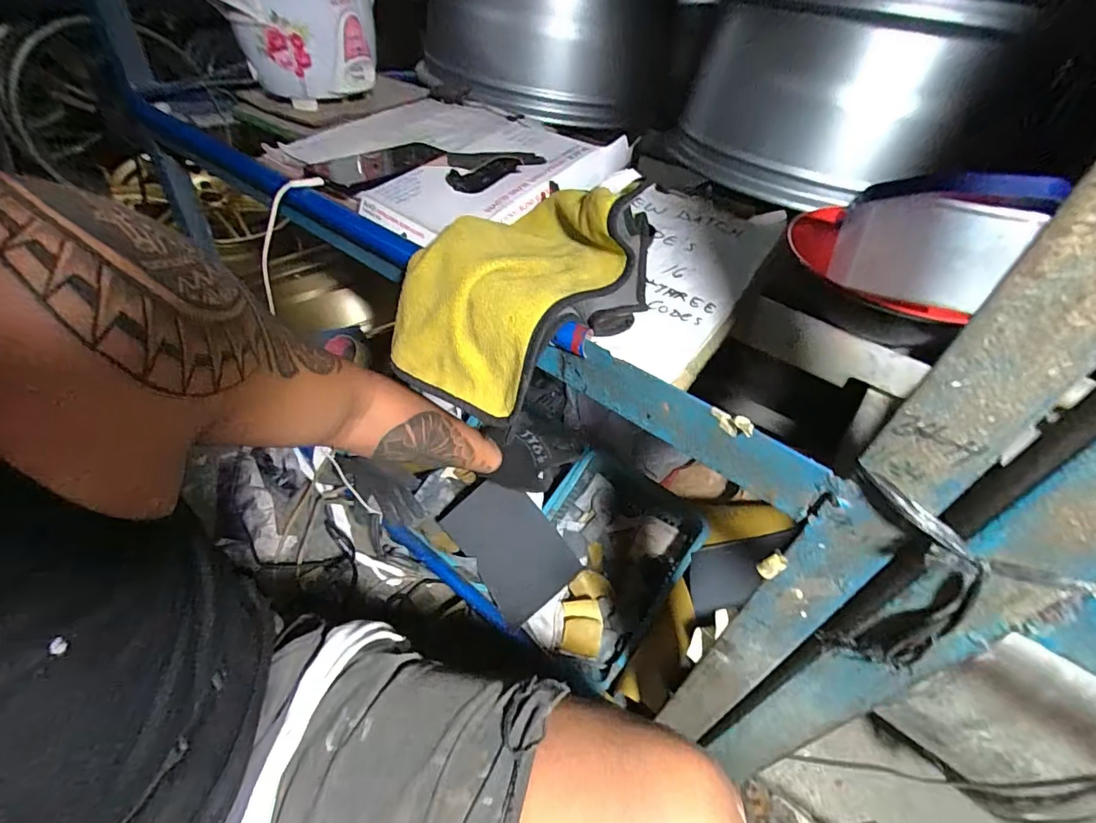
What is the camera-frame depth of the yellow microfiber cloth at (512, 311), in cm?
42.8
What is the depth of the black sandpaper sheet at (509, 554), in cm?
78.1
